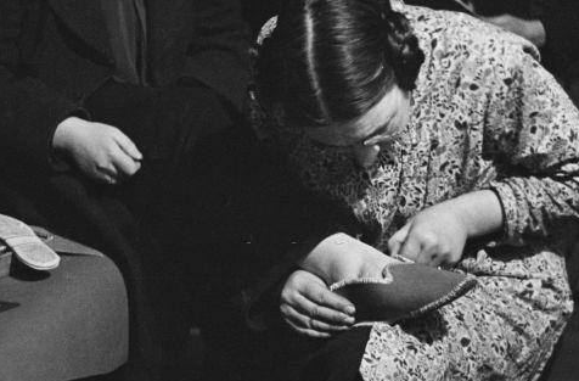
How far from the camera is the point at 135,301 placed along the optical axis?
2.72m

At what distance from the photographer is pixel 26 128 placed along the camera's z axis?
279 cm

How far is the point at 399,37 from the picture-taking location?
2255 millimetres

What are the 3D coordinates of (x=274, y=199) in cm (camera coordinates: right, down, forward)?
(-4, 2, 266)

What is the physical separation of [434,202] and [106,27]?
104 centimetres

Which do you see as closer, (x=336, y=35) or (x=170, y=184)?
(x=336, y=35)

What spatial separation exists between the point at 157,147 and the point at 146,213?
0.58 ft

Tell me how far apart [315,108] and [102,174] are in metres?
0.80

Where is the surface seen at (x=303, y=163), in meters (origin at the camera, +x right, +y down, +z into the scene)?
(0.03, -0.06, 2.58)

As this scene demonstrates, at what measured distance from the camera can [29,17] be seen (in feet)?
9.64

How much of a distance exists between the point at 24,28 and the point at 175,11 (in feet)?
1.35

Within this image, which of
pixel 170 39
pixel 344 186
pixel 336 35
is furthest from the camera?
pixel 170 39

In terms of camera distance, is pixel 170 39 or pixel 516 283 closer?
pixel 516 283

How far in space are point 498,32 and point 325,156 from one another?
0.47 m

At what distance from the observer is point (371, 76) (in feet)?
7.13

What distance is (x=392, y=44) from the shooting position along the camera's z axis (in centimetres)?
224

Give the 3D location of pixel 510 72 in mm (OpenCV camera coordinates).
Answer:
(474, -253, 2383)

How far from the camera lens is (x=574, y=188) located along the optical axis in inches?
94.8

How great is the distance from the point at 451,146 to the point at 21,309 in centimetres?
101

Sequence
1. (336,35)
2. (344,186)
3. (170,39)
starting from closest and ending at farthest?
(336,35) → (344,186) → (170,39)

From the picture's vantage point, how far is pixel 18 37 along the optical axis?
295cm

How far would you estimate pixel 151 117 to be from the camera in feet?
9.48
